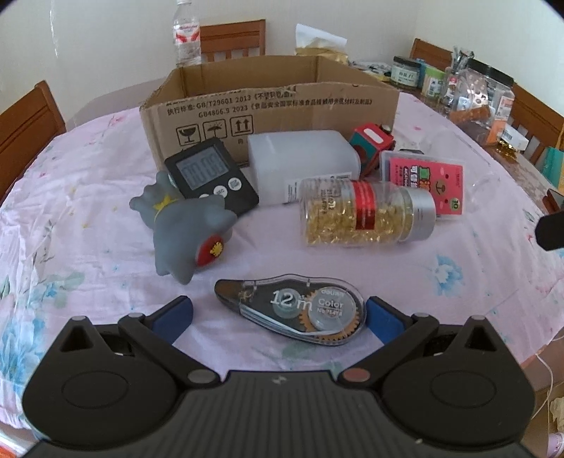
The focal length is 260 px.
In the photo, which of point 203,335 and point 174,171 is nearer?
point 203,335

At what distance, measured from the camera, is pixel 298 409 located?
48mm

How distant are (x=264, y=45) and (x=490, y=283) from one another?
132.5 cm

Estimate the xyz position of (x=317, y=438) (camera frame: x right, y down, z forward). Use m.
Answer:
(0.007, 0.039, 0.039)

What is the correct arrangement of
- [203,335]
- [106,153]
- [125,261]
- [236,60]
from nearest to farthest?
[203,335] → [125,261] → [106,153] → [236,60]

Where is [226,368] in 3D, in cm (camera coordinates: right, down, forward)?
(-2.7, 6.9, 12.3)

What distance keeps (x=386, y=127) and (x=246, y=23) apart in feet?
3.90

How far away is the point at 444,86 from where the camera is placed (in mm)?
440

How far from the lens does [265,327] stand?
0.14 meters

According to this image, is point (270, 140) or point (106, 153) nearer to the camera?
point (270, 140)

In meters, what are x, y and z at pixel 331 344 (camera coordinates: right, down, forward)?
(0.028, 0.057, 0.130)

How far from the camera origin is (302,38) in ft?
1.62

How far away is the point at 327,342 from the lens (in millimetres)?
130

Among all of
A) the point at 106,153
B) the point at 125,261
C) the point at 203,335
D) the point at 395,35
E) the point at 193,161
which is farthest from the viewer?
the point at 395,35

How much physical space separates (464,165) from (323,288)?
0.559 ft

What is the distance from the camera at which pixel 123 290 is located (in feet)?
0.50

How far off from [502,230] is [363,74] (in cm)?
24.0

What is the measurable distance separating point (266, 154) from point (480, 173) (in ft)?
0.64

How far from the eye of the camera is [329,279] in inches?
6.28

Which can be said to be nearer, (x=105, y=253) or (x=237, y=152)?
(x=105, y=253)

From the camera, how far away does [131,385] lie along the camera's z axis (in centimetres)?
4.9

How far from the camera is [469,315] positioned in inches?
5.48

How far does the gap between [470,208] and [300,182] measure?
0.18 metres
